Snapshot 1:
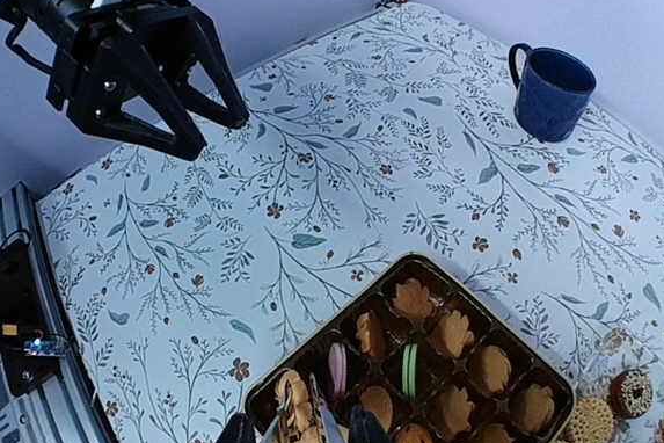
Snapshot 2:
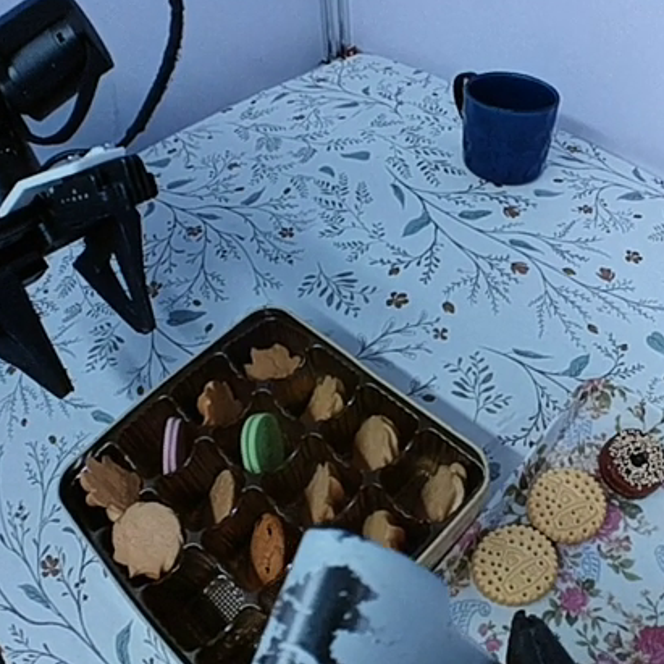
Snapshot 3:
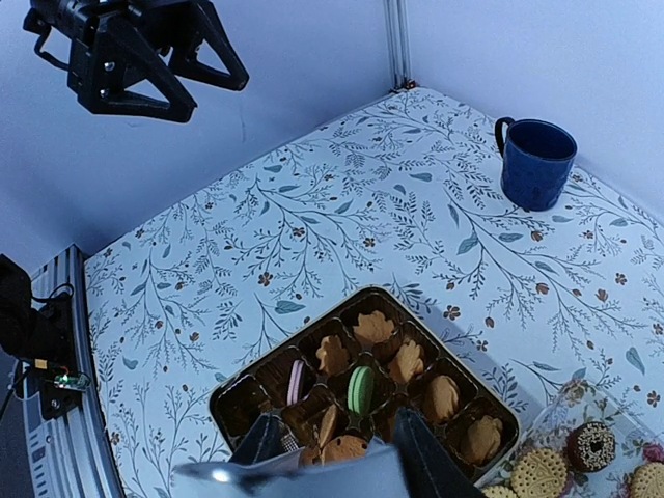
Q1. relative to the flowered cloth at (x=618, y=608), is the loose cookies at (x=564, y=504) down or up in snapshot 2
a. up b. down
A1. a

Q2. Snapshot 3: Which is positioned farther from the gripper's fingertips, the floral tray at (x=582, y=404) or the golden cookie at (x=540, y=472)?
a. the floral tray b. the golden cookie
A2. a

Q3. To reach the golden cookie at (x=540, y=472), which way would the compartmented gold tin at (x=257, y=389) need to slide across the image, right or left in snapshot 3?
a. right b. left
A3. a

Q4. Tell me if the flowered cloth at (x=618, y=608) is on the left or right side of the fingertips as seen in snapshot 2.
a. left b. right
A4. b

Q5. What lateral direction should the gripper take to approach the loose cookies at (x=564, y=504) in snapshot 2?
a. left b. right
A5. b

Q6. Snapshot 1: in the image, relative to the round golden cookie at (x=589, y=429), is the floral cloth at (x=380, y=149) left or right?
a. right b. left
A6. b

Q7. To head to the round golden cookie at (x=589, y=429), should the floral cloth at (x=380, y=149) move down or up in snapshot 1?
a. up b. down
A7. b

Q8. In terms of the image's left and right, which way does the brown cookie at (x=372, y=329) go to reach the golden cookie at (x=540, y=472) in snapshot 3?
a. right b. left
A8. a

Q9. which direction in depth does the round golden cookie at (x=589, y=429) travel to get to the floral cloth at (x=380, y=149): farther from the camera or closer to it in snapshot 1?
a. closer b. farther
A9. b

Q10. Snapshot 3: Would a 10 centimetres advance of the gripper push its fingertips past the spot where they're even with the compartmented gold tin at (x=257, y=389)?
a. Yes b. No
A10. b

